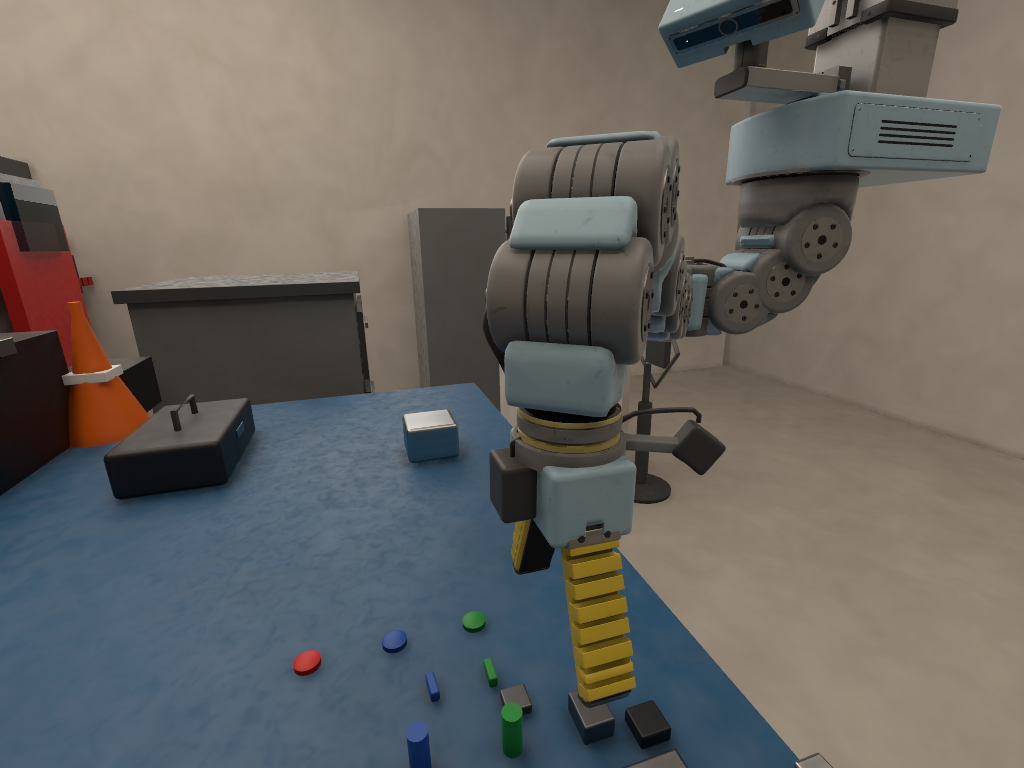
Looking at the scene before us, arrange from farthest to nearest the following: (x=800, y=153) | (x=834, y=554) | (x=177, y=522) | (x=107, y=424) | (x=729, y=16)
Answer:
(x=834, y=554) → (x=107, y=424) → (x=177, y=522) → (x=800, y=153) → (x=729, y=16)

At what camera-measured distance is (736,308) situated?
71.5 centimetres

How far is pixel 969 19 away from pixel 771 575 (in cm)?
398.1

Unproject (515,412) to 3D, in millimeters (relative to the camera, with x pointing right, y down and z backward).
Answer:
(21, 168, -2823)

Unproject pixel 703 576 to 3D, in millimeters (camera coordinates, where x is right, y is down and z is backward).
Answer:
(856, 861, -2139)

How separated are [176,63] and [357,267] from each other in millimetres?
1840

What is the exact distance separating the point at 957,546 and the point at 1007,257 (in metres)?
2.145

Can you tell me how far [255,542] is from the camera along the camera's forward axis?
0.957 metres

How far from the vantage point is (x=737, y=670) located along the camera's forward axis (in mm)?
1670

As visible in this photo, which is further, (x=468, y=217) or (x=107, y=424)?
(x=468, y=217)

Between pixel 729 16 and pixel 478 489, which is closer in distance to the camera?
pixel 729 16

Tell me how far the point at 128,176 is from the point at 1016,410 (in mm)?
6465

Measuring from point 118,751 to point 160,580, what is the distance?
1.125 feet

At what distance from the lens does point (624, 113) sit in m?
4.534

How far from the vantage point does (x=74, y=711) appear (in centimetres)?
61.3

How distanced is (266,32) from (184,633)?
4348 millimetres

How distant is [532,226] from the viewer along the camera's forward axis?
0.829 feet

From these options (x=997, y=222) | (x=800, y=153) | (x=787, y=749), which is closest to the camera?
(x=787, y=749)

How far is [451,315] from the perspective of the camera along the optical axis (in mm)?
3696

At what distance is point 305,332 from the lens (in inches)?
81.71

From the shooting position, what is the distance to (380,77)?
3868 mm

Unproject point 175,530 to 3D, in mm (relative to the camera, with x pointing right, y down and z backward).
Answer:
(-706, 307, -1004)

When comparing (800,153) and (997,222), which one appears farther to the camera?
(997,222)
